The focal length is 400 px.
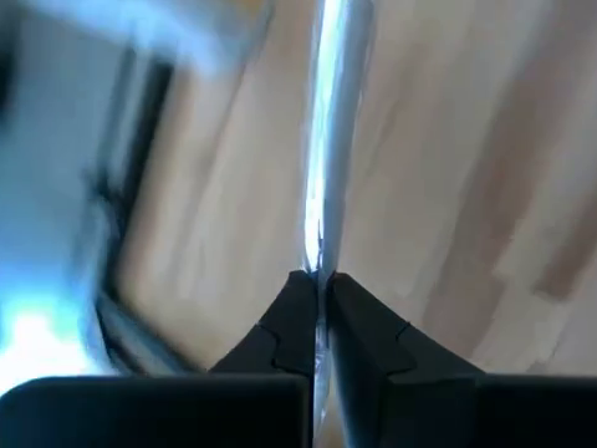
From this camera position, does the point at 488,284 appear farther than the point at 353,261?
No

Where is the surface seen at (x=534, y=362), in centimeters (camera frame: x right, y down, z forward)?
(15.2, 9.0, 26.5)

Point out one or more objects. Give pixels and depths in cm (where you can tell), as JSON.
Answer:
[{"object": "thin translucent toothbrush", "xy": [328, 149]}, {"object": "wooden table", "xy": [525, 187], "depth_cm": 26.6}]

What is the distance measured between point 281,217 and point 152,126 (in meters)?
0.194

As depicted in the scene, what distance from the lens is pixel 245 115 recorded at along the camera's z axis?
0.375 meters

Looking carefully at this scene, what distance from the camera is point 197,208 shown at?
406 millimetres

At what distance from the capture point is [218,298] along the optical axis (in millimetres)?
392

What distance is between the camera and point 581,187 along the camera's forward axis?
0.826 ft

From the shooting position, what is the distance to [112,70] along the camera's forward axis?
0.450 m

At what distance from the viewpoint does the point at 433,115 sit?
0.293 meters

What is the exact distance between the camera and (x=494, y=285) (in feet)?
0.904

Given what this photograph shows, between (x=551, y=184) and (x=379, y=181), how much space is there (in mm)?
111

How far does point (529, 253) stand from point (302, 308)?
9.29 inches

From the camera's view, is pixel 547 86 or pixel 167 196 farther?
pixel 167 196

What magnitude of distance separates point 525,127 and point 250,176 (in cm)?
22.0

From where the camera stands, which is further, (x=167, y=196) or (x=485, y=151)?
(x=167, y=196)

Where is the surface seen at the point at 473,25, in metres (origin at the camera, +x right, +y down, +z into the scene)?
(0.119, -0.135, 0.279)

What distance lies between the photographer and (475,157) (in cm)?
28.0
